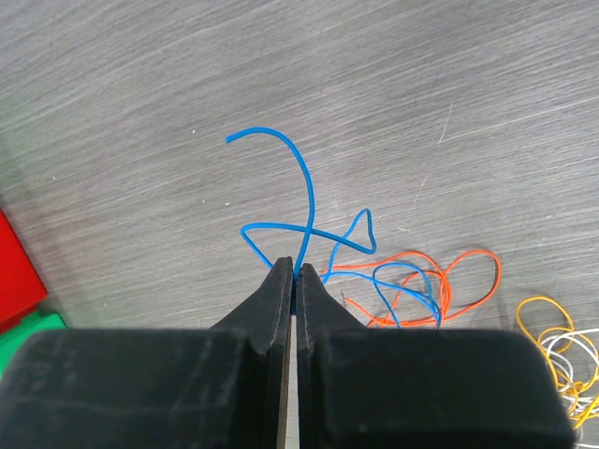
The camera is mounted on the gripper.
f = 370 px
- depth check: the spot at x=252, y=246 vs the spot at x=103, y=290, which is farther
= spot at x=103, y=290
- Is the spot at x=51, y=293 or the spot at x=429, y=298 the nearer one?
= spot at x=429, y=298
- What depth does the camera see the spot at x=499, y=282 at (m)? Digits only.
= 0.273
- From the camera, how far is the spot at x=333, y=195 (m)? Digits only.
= 0.284
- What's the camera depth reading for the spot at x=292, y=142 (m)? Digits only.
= 0.279
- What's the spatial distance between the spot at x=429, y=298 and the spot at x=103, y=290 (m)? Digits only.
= 0.308
